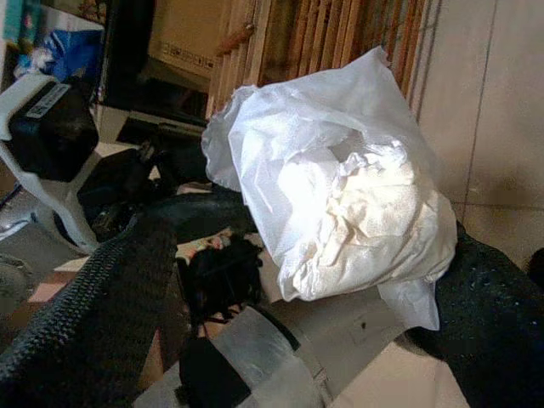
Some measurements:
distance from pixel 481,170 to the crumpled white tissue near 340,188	739 mm
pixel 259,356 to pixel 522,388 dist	229 mm
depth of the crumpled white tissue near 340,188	74 mm
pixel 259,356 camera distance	266 mm
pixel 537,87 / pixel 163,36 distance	788 mm
